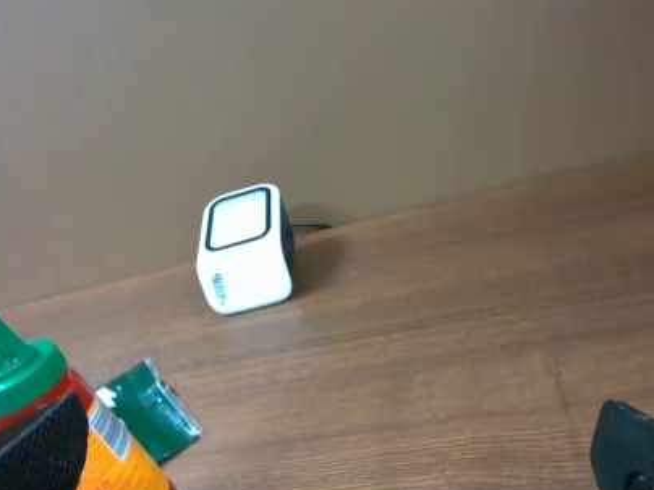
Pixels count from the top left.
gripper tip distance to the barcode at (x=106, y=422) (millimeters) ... 189
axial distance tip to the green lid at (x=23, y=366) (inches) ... 4.0
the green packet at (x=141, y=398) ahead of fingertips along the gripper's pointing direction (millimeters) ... 266
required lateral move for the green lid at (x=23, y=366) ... left
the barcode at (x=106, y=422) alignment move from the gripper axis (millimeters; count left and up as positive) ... (+109, -109)
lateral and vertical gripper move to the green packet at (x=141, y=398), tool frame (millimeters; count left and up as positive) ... (+167, -235)
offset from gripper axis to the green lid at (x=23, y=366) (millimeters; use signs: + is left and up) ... (+132, -69)
